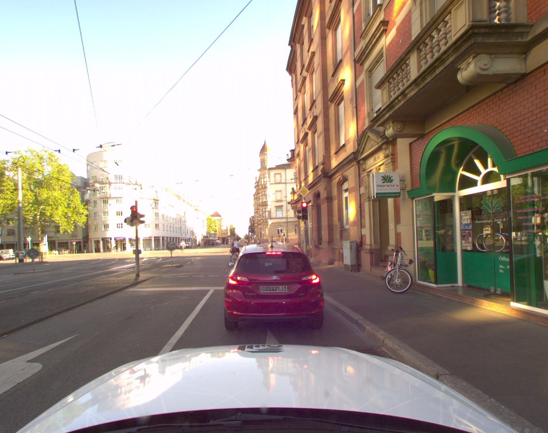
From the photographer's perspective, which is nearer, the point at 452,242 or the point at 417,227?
the point at 452,242

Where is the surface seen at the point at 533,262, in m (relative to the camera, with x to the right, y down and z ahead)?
(4.51, 0.81, 5.09)

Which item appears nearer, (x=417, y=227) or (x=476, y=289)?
(x=476, y=289)

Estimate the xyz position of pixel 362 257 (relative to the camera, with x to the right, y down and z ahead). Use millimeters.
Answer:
(3440, 1641, 11090)

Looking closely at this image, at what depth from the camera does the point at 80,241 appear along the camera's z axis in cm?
6586

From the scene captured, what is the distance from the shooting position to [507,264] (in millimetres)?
5132

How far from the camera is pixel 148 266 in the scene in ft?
55.4

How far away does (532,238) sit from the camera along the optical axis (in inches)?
193

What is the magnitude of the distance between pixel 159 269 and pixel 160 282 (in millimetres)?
4949

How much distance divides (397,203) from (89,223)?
71.3 m

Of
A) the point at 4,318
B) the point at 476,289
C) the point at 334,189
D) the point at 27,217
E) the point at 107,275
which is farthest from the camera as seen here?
the point at 27,217

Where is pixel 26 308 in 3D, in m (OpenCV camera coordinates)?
(-5.62, 2.04, 5.73)

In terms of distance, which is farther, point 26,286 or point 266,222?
point 266,222

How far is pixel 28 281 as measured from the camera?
10814 millimetres

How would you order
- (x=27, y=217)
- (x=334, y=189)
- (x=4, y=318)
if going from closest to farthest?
(x=4, y=318), (x=334, y=189), (x=27, y=217)

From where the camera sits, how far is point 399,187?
804cm

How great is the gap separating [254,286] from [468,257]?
541 centimetres

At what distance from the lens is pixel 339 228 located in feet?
45.8

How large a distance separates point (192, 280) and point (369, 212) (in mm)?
7248

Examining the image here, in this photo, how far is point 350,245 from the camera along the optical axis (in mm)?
11525

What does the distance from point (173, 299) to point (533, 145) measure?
7.87 meters

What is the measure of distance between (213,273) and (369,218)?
727cm

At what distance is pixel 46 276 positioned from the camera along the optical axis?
505 inches
